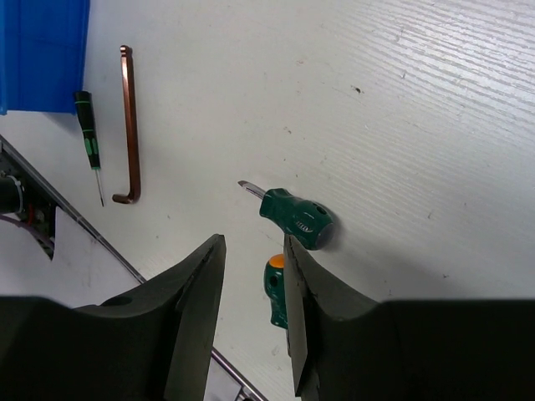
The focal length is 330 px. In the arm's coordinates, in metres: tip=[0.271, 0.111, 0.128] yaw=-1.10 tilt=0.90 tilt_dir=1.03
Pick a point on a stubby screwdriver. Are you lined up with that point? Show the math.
Stubby screwdriver: at (299, 217)
Spot straight below the gripper: (346, 207)
Gap right in the picture ≈ -0.025 m
Gap up in the picture ≈ -0.007 m
Picture right, in the arm's axes = (cos(yaw), sin(yaw)) = (cos(-1.10), sin(-1.10)) = (0.454, -0.891)
Picture up, in the arm's axes = (-sin(yaw), cos(yaw)) = (0.891, 0.454)
Move = gap right · picture right + gap up · picture up = -0.025 · (0.454, -0.891) + (-0.007) · (0.891, 0.454) = (-0.018, 0.019) m
Target = tip + move = (0.271, 0.111) + (-0.018, 0.019) = (0.253, 0.130) m
Length of the move = √((-0.018)² + 0.019²) = 0.026 m
Lined up (within 0.02 m)? 0.026 ≥ 0.02, so no
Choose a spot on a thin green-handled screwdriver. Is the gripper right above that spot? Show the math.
Thin green-handled screwdriver: at (82, 98)
Spot straight below the gripper: (346, 207)
Gap right in the picture ≈ -0.341 m
Gap up in the picture ≈ 0.106 m
Picture right, in the arm's axes = (cos(yaw), sin(yaw)) = (cos(-1.10), sin(-1.10)) = (0.454, -0.891)
Picture up, in the arm's axes = (-sin(yaw), cos(yaw)) = (0.891, 0.454)
Move = gap right · picture right + gap up · picture up = -0.341 · (0.454, -0.891) + 0.106 · (0.891, 0.454) = (-0.060, 0.352) m
Target = tip + move = (0.271, 0.111) + (-0.060, 0.352) = (0.211, 0.463) m
Length of the move = √((-0.060)² + 0.352²) = 0.357 m
Lined up (within 0.02 m)? 0.357 ≥ 0.02, so no
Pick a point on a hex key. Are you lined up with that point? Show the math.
Hex key: at (127, 66)
Spot straight below the gripper: (346, 207)
Gap right in the picture ≈ -0.250 m
Gap up in the picture ≈ 0.131 m
Picture right, in the arm's axes = (cos(yaw), sin(yaw)) = (cos(-1.10), sin(-1.10)) = (0.454, -0.891)
Picture up, in the arm's axes = (-sin(yaw), cos(yaw)) = (0.891, 0.454)
Move = gap right · picture right + gap up · picture up = -0.250 · (0.454, -0.891) + 0.131 · (0.891, 0.454) = (0.003, 0.282) m
Target = tip + move = (0.271, 0.111) + (0.003, 0.282) = (0.274, 0.393) m
Length of the move = √(0.003² + 0.282²) = 0.282 m
Lined up (within 0.02 m)? 0.282 ≥ 0.02, so no
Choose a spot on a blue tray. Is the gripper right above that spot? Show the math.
Blue tray: at (43, 32)
Spot straight below the gripper: (346, 207)
Gap right in the picture ≈ -0.341 m
Gap up in the picture ≈ 0.171 m
Picture right, in the arm's axes = (cos(yaw), sin(yaw)) = (cos(-1.10), sin(-1.10)) = (0.454, -0.891)
Picture up, in the arm's axes = (-sin(yaw), cos(yaw)) = (0.891, 0.454)
Move = gap right · picture right + gap up · picture up = -0.341 · (0.454, -0.891) + 0.171 · (0.891, 0.454) = (-0.002, 0.381) m
Target = tip + move = (0.271, 0.111) + (-0.002, 0.381) = (0.269, 0.492) m
Length of the move = √((-0.002)² + 0.381²) = 0.381 m
Lined up (within 0.02 m)? 0.381 ≥ 0.02, so no
